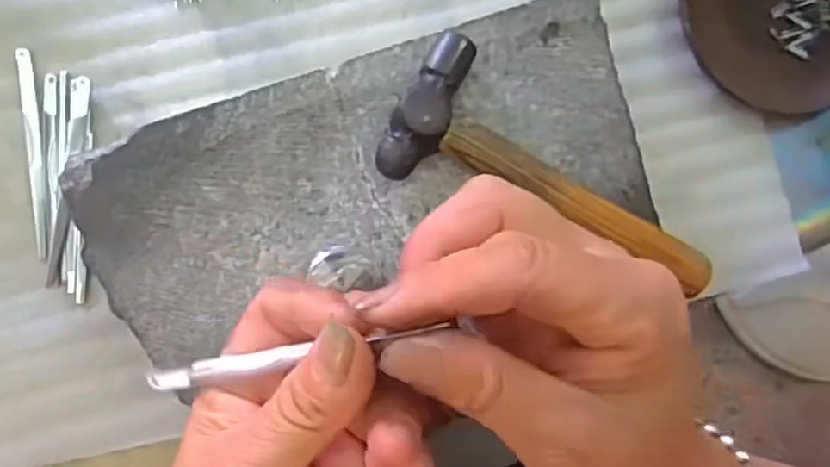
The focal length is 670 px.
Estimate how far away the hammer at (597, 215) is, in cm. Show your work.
Edge pixels: (428, 50), (694, 297)
Physical size across the line of sight ≈ 15.5 cm
Apparent size = √((694 − 428)² + (297 − 50)²) = 363 px
Distance from the camera = focal length × physical size ÷ apparent size = 670 × 15.5 ÷ 363 = 28.6 cm
